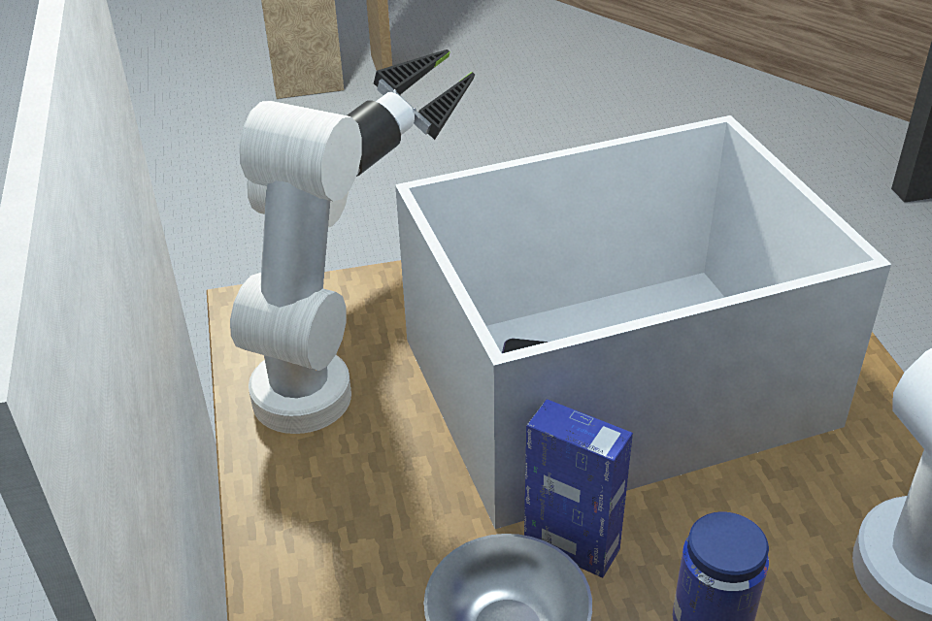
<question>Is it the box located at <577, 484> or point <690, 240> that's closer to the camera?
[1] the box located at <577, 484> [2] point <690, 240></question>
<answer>[1]</answer>
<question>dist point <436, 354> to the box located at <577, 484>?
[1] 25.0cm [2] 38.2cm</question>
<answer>[1]</answer>
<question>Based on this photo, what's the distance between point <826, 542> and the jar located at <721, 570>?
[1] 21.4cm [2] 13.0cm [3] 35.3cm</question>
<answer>[1]</answer>
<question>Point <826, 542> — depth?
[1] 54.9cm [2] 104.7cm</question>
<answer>[2]</answer>
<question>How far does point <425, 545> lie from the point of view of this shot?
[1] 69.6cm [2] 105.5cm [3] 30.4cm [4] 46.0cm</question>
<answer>[2]</answer>
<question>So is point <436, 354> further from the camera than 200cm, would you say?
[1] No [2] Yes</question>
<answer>[1]</answer>
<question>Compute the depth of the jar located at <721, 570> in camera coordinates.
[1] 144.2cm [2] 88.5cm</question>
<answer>[2]</answer>
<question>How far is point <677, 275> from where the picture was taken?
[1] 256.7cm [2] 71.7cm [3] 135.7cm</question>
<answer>[3]</answer>
